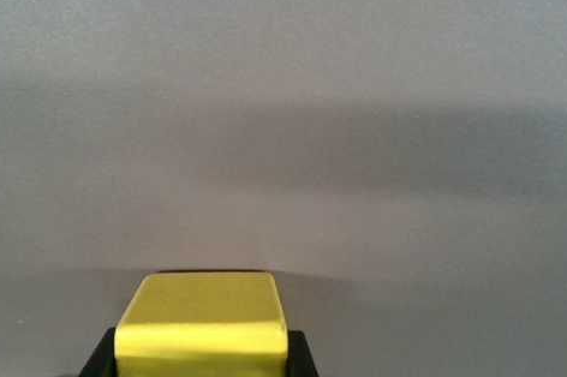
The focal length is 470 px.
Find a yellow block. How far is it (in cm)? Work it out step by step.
Position in the image: (201, 340)
Edges: (118, 372), (284, 372)
Size in pixels = 284 − 118 = 166 px
Actual size ≈ 4.8 cm
Distance from the camera = focal length × actual size ÷ size in pixels = 470 × 4.8 ÷ 166 = 13.6 cm
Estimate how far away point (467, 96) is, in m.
0.158
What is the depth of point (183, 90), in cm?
16.3
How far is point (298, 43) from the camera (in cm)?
15.6
